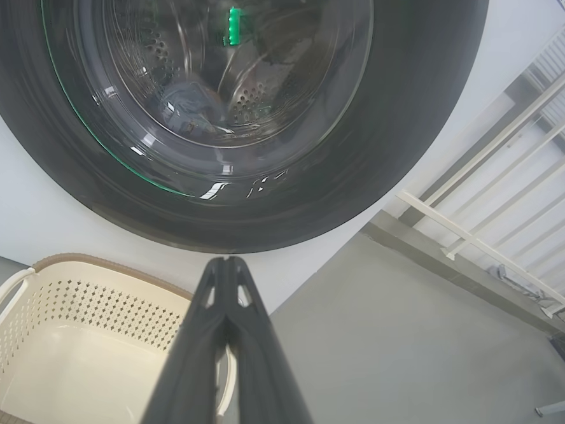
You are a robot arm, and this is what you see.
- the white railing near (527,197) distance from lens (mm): 1467
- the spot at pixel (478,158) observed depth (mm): 1365
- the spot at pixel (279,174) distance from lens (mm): 376
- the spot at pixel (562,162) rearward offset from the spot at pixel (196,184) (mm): 1016
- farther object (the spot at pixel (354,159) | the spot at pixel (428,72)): spot at pixel (354,159)
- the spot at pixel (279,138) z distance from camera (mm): 378
